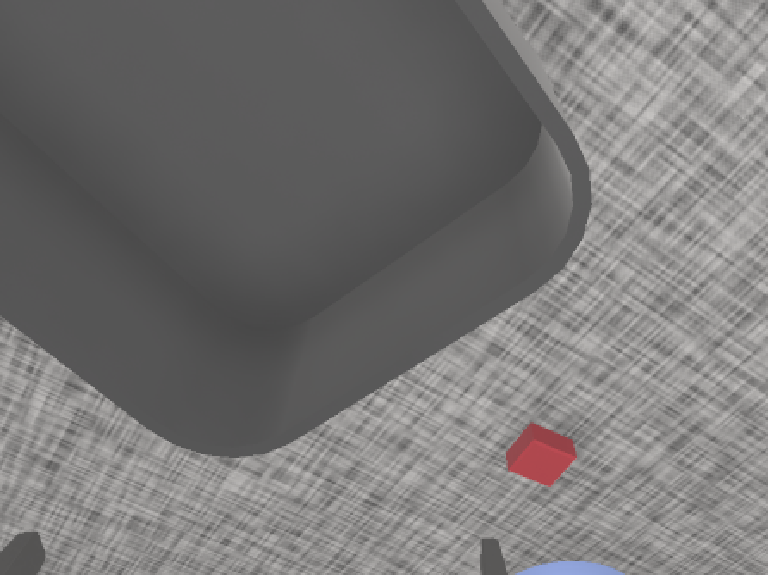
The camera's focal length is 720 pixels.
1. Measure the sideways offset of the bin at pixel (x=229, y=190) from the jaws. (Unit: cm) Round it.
5 left
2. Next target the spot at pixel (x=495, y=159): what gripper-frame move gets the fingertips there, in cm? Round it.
5 right, then 1 up, then 17 forward
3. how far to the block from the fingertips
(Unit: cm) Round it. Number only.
22
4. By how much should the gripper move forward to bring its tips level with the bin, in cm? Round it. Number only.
17
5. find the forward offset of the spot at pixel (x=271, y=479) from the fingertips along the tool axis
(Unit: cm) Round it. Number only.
19
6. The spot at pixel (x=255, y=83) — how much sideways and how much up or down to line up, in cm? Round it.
4 left, then 4 up
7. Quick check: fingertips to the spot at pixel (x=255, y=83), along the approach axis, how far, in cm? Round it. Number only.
17
